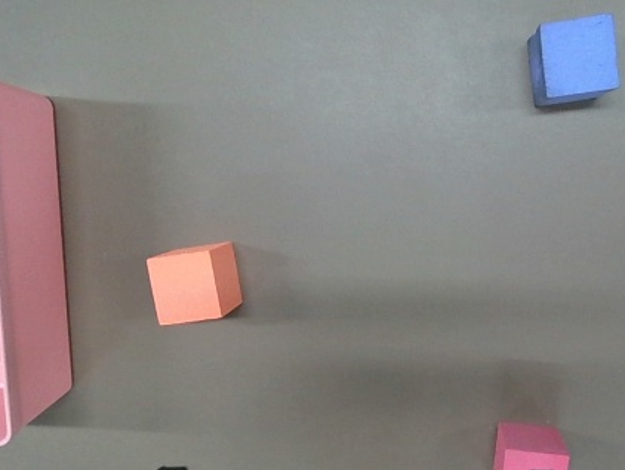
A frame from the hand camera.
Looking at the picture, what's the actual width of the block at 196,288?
7.8 cm.

